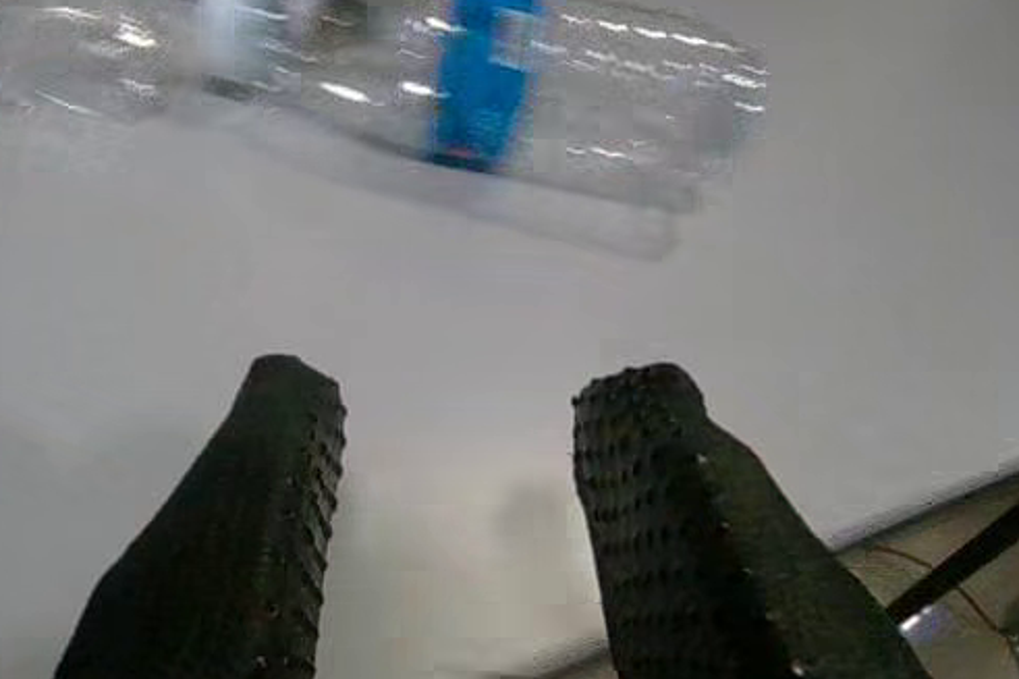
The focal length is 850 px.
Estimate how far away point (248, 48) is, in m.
0.230
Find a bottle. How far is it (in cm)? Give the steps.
Location: (463, 69)
Endpoints: (311, 36), (743, 129)
Size in pixels = sqrt((743 - 311)**2 + (129 - 36)**2) = 442 px
Actual size ~ 12.3 cm
Distance = focal length * actual size / size in pixels = 850 * 12.3 / 442 = 23.7 cm
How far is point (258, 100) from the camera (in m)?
0.247
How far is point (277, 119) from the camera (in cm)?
24.2
